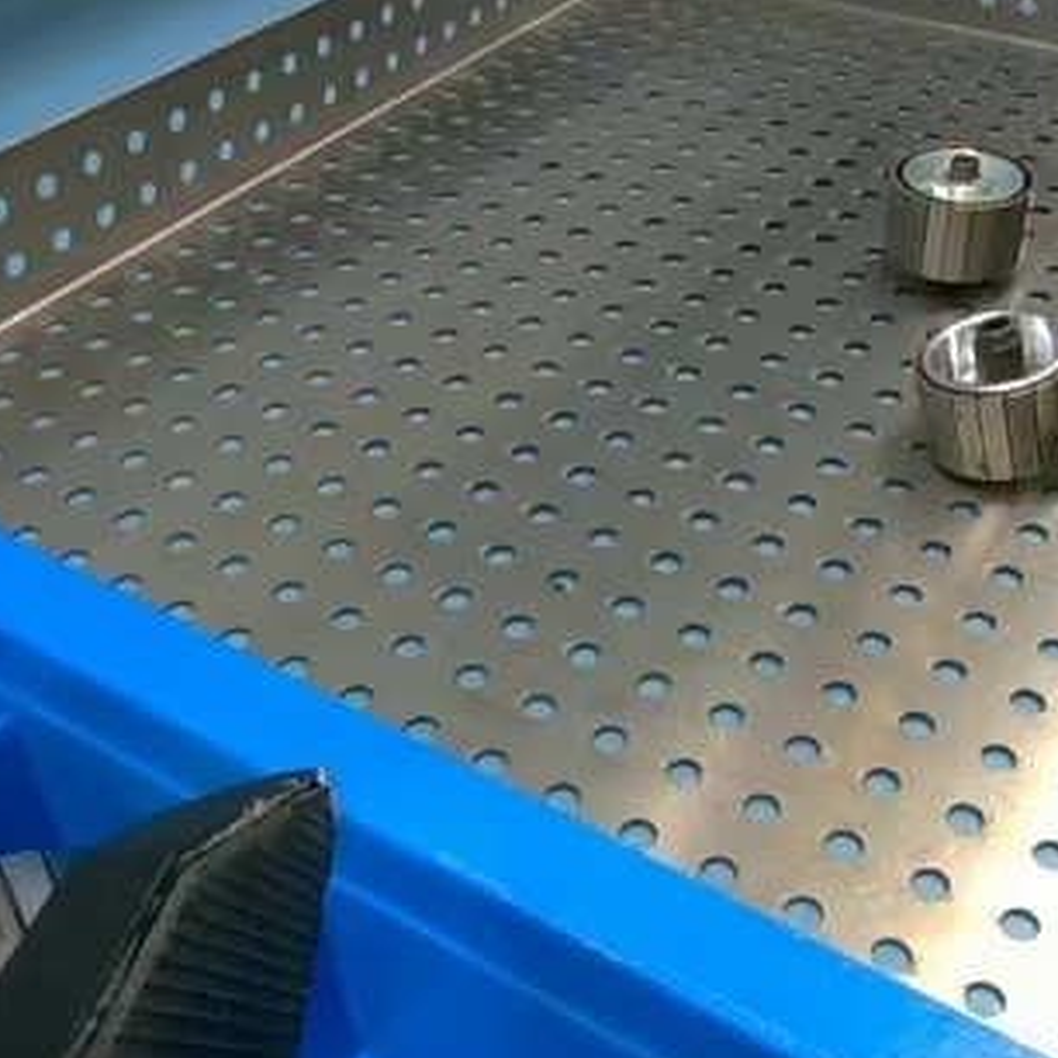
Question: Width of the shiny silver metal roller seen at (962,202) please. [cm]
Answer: Approximately 4 centimeters

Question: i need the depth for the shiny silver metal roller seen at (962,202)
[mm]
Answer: Approximately 335 millimeters

